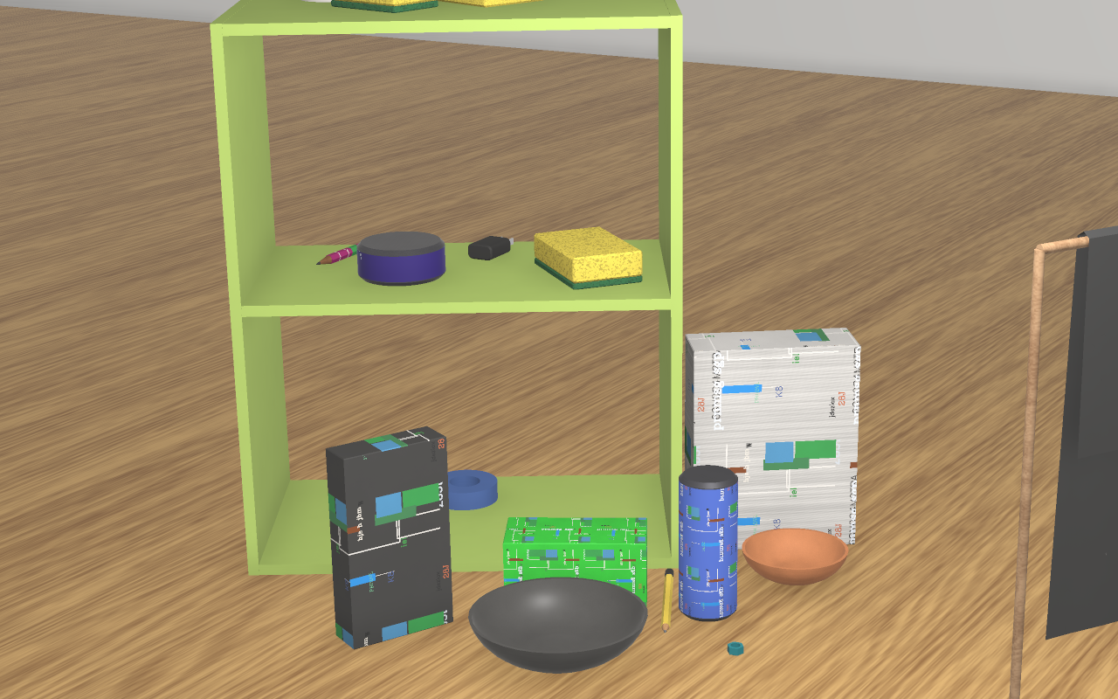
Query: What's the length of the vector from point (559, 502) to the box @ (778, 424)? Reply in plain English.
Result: ~27 cm
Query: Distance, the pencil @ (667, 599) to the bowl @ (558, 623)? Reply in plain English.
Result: I get 11 cm.
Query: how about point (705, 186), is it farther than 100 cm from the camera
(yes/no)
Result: Yes
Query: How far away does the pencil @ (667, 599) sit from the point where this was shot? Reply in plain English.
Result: Its depth is about 178 cm.
